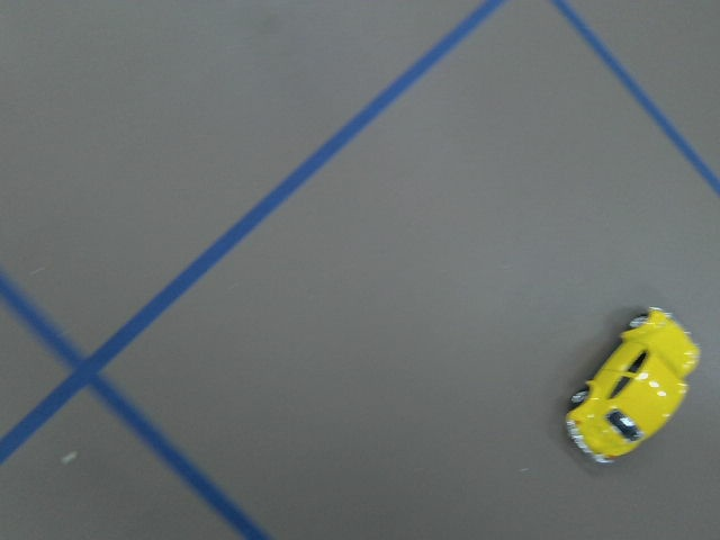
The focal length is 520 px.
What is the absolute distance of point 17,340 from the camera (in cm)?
29.3

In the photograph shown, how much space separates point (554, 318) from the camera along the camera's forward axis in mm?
363

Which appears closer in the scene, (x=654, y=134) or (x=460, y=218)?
(x=460, y=218)

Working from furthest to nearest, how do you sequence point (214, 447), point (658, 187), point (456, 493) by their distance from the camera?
point (658, 187)
point (456, 493)
point (214, 447)

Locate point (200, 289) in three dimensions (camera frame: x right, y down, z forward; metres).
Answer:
(-0.096, 0.011, 0.315)

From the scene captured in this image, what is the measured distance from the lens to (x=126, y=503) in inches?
11.66

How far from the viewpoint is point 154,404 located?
30.4 centimetres

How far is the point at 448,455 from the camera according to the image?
33.8 centimetres

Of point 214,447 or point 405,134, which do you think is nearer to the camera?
point 214,447

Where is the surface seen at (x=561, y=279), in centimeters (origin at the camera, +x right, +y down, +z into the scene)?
(14.2, 0.5, 36.7)

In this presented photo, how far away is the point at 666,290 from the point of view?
385mm

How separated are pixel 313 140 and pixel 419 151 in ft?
0.236

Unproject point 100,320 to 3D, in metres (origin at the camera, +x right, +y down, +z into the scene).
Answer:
(-0.150, 0.028, 0.302)

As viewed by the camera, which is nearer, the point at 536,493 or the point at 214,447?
the point at 214,447

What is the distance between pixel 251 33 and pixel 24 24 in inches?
5.25

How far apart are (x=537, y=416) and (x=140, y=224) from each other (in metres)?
0.284

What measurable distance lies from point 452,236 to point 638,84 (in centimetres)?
19.6

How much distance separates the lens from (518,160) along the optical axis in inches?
14.51

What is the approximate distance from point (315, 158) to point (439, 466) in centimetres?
21.4

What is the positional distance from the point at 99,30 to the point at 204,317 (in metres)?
0.187

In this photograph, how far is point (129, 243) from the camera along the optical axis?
1.015ft

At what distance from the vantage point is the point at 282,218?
33.0cm

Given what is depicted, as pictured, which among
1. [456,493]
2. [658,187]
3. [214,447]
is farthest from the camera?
[658,187]
